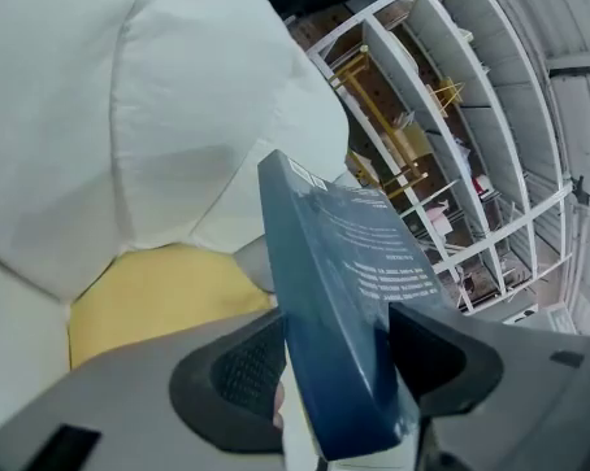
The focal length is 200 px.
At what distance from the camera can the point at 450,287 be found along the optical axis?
221.7cm

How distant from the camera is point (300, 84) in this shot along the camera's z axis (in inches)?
9.39

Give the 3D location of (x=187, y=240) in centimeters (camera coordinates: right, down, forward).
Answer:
(-19.3, 1.3, 34.6)

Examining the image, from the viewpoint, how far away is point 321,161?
0.339m

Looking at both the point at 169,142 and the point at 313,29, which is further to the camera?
the point at 313,29

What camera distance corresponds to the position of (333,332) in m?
0.082

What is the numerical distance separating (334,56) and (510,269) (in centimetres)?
285.9

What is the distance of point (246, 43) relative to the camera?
6.05 inches

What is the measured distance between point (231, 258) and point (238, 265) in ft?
0.065

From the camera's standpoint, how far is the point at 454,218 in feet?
5.488

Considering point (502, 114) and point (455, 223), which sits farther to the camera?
point (455, 223)

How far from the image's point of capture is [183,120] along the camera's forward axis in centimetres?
17.9

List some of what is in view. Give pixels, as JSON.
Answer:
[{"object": "blue cover", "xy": [328, 301]}]

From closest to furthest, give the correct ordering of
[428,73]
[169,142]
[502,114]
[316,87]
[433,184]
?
1. [169,142]
2. [316,87]
3. [502,114]
4. [428,73]
5. [433,184]

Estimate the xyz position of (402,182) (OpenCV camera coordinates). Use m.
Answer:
(0.725, -0.355, 1.172)

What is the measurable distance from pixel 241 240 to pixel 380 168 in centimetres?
169.8

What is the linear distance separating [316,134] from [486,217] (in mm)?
2445

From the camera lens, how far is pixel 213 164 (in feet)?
0.802
